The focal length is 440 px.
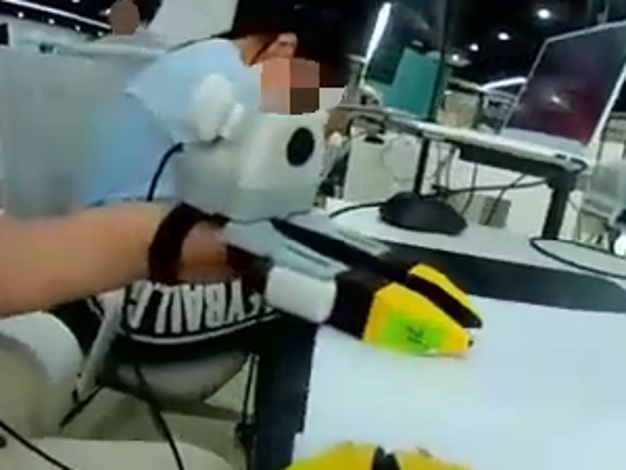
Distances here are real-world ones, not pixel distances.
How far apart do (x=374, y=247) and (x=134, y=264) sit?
0.532 ft

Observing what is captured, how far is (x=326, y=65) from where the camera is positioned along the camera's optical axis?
82.6cm

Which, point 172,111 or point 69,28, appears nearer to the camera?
point 172,111

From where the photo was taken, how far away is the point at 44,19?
4.860 m

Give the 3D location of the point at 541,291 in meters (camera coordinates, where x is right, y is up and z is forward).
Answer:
(0.187, -0.047, 0.325)

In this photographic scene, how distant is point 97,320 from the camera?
608 mm

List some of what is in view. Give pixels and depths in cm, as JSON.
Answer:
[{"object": "laptop", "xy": [576, 84], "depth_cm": 58.6}]

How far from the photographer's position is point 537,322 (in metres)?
0.256

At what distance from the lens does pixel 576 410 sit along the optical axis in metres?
0.155

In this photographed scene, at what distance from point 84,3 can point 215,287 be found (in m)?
6.417

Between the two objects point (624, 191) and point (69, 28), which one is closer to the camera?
point (624, 191)

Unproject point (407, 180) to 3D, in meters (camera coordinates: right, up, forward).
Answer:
(0.428, 0.249, 1.952)

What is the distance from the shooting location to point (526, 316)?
0.871 feet

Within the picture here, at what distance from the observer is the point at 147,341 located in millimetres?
676

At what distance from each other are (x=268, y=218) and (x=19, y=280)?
0.187 metres

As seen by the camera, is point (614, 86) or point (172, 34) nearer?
point (614, 86)

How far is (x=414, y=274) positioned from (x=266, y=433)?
128 mm

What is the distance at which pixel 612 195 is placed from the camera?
3.522 metres
